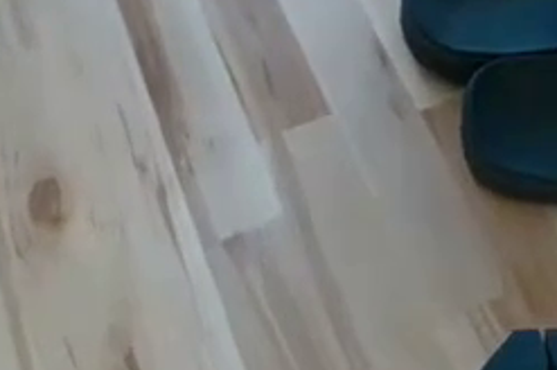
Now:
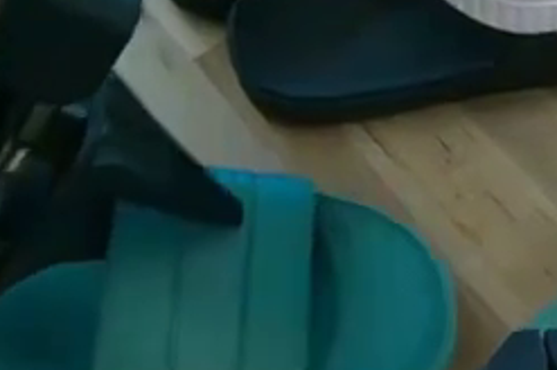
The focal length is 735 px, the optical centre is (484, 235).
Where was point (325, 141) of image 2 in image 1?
[528, 217]
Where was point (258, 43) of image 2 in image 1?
[488, 112]
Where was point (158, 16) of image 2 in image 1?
[397, 66]
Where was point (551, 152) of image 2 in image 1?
out of view
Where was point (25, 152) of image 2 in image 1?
moved
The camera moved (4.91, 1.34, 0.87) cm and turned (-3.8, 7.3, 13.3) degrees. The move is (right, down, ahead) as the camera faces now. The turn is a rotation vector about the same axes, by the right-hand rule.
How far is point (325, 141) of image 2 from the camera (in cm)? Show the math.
Same point in image 1: (528, 217)
Lens distortion: small
Without the rotation = (528, 217) rotated by (3.8, -7.3, -13.3) degrees = (424, 170)
Shift in x = 424 - 325 = 99 px
Pixels from centre = 424 - 484 = -60 px
Depth = (focal length * move right - pixels from centre * move ahead) / shift = (735 * 4.91 - (-60) * 0.87) / 99 = (3608.85 - (-52.2)) / 99 = 3661.05 / 99 = 37.0 cm
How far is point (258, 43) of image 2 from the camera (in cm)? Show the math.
Same point in image 1: (488, 112)
Lens distortion: small
Without the rotation = (488, 112) rotated by (3.8, -7.3, -13.3) degrees = (359, 74)
Shift in x = 359 - 258 = 101 px
Pixels from centre = 359 - 484 = -125 px
Depth = (focal length * move right - pixels from centre * move ahead) / shift = (735 * 4.91 - (-125) * 0.87) / 101 = (3608.85 - (-108.75)) / 101 = 3717.6 / 101 = 36.8 cm
